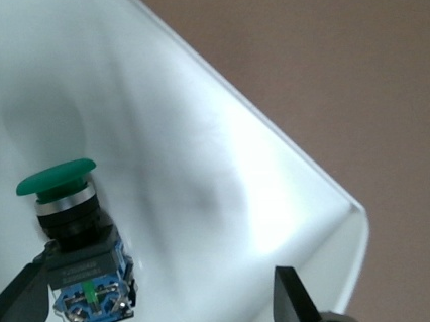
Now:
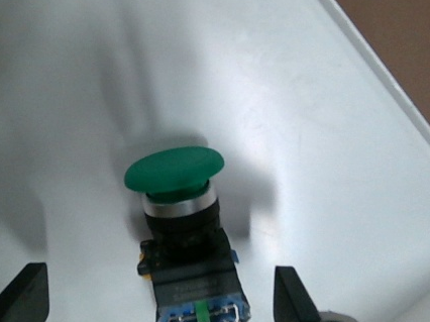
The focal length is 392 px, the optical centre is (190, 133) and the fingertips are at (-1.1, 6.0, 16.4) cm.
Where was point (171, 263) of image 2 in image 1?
[59, 252]
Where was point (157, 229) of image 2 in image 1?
[45, 225]
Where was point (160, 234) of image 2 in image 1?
[47, 229]
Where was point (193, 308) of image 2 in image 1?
[81, 288]
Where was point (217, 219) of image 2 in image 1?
[96, 211]
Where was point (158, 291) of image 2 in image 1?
[50, 276]
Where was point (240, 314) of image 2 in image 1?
[122, 290]
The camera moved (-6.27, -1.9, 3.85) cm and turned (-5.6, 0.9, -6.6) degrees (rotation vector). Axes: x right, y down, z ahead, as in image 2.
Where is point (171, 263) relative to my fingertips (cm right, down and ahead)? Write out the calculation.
In image 1: (59, 252)
Lens distortion: small
With the camera's turn undone = (59, 252) rotated by (5.6, -0.9, 6.6) degrees = (45, 196)
Shift in x = 45 - 171 = -126 px
Pixels from centre = 45 - 190 = -145 px
Depth = (focal length * move right - pixels from centre * move ahead) / shift = (392 * (-6.27) - (-145) * 3.85) / (-126) = (-2457.84 - (-558.25)) / (-126) = -1899.59 / (-126) = 15.1 cm
Right of the camera = (x - centre x) * depth / focal length = (171 - 190) * 15.1 / 392 = -0.7 cm
Down from the camera = (y - centre y) * depth / focal length = (263 - 133) * 15.1 / 392 = 5.0 cm
Offset = (right, down, depth) - fingertips = (-0.7, 5.0, 15.1) - (-1.1, 6.0, 16.4) = (0.4, -1.0, -1.3) cm
If I closed now, would that point be between the fingertips? maybe
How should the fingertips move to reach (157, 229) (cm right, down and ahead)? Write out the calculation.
In image 1: (45, 225)
Lens distortion: small
With the camera's turn undone = (45, 225) rotated by (5.6, -0.9, 6.6) degrees = (33, 169)
Shift in x = 33 - 157 = -124 px
Pixels from centre = 33 - 190 = -157 px
Depth = (focal length * move right - pixels from centre * move ahead) / shift = (392 * (-6.27) - (-157) * 3.85) / (-124) = (-2457.84 - (-604.45)) / (-124) = -1853.39 / (-124) = 14.9 cm
Right of the camera = (x - centre x) * depth / focal length = (157 - 190) * 14.9 / 392 = -1.3 cm
Down from the camera = (y - centre y) * depth / focal length = (229 - 133) * 14.9 / 392 = 3.6 cm
Offset = (right, down, depth) - fingertips = (-1.3, 3.6, 14.9) - (-1.1, 6.0, 16.4) = (-0.2, -2.4, -1.5) cm
If I closed now, would that point be between the fingertips? no
